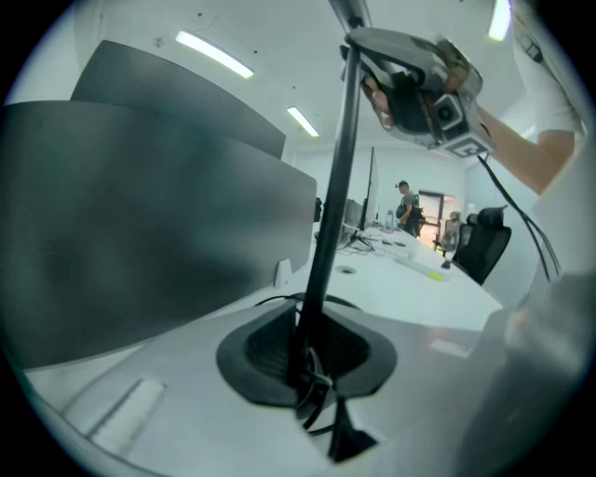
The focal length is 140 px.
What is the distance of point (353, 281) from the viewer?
1.123ft

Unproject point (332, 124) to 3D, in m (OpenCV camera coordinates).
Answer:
(0.926, -3.107, 3.223)

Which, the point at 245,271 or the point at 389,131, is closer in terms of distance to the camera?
the point at 389,131

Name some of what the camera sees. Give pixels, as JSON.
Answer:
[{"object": "thin black pole", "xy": [329, 223]}]

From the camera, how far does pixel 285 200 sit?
0.898 ft

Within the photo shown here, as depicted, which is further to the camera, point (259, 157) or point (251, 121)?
point (251, 121)

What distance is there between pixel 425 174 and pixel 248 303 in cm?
457.4

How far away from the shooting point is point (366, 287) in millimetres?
316

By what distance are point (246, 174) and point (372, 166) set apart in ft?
1.837

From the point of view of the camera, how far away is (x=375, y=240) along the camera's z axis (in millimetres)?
942

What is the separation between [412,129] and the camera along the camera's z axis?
0.105 m

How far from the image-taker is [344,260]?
0.504 metres

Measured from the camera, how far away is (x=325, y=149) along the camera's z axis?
12.939ft

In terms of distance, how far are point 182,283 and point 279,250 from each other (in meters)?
0.183

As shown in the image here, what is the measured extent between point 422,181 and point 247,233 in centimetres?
444.1

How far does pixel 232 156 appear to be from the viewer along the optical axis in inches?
6.44

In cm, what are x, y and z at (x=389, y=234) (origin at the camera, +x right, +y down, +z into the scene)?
(97.1, -2.3, 136.0)
